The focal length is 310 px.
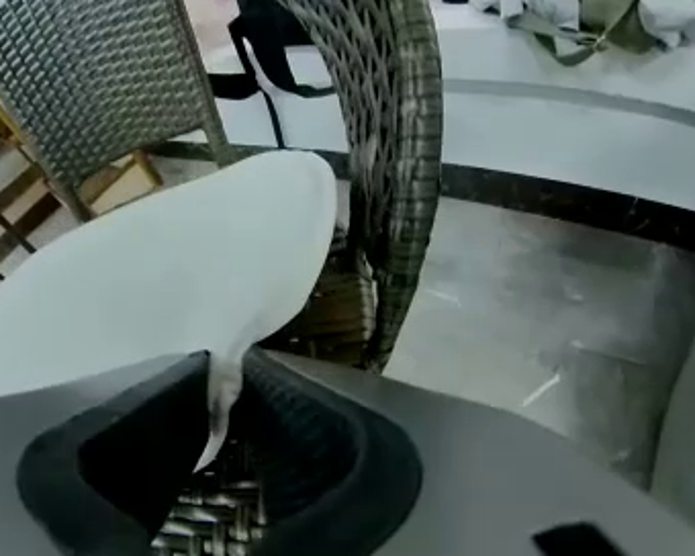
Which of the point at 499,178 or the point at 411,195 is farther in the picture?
the point at 499,178

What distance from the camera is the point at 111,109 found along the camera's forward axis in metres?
0.238

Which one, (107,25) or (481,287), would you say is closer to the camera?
(107,25)

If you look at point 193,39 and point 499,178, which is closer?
point 193,39

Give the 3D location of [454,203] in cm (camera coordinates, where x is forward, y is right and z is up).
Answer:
(72.9, 25.2, 16.1)

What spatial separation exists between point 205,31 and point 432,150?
33.19 inches

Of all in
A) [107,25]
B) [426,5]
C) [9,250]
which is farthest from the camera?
[9,250]

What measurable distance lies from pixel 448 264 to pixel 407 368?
0.223m

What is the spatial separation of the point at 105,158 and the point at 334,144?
1.789 ft

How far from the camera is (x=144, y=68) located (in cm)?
22.1

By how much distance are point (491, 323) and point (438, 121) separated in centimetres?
54.2

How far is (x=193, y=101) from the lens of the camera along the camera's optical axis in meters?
0.255

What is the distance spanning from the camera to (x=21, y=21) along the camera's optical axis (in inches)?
5.21

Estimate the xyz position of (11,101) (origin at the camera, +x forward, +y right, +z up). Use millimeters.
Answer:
(175, -381, 197)

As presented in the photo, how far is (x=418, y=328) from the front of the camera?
1.982 feet

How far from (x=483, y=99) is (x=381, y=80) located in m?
0.487

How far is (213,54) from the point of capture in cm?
58.3

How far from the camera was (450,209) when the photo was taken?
0.724 m

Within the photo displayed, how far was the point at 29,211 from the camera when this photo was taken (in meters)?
0.871

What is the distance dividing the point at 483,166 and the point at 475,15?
28.8 centimetres

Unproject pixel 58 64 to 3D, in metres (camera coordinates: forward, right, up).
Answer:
(0.182, -0.305, 0.232)

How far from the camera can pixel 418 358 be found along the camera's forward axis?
57.7 centimetres

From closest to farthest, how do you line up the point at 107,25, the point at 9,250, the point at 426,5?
the point at 426,5
the point at 107,25
the point at 9,250
